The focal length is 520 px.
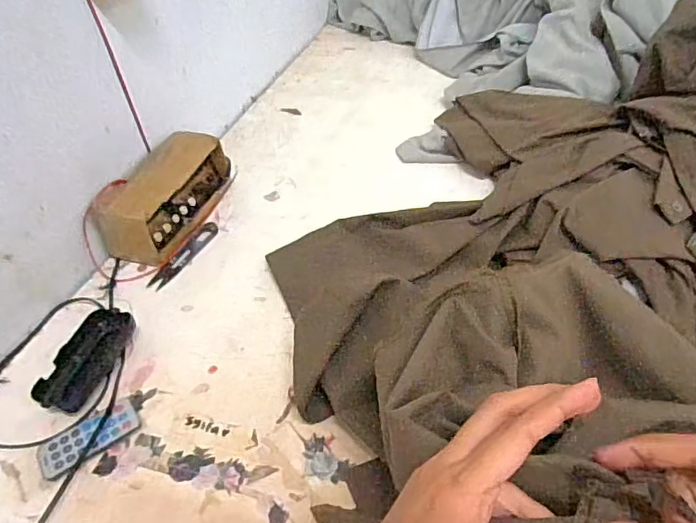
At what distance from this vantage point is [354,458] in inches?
18.26

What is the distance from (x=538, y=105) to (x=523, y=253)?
0.29 metres

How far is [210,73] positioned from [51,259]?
1.211 feet

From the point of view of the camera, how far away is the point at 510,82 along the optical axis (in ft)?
2.70

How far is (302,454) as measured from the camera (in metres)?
0.47

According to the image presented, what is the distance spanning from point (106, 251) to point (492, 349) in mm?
502

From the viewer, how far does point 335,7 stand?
3.660 ft

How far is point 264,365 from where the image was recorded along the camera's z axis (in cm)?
54.9

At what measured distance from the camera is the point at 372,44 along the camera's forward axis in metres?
1.04

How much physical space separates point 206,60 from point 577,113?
0.54 metres

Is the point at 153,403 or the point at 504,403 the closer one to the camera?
the point at 504,403

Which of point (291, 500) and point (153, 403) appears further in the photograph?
point (153, 403)

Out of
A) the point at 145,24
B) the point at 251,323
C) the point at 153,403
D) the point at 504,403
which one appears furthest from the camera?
the point at 145,24

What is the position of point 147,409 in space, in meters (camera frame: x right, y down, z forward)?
(-0.190, 0.141, 0.520)

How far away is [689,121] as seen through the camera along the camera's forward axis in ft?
1.81

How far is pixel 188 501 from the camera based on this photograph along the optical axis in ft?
1.49

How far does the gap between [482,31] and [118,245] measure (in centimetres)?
72.1

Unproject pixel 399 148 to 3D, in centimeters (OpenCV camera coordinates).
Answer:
(7.8, -16.9, 78.1)

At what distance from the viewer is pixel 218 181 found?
0.73 meters

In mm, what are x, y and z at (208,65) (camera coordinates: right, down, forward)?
(-205, -292, 805)

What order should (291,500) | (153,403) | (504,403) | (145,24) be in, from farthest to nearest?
1. (145,24)
2. (153,403)
3. (291,500)
4. (504,403)

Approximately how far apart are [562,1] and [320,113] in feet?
1.38

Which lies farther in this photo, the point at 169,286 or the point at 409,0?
the point at 409,0
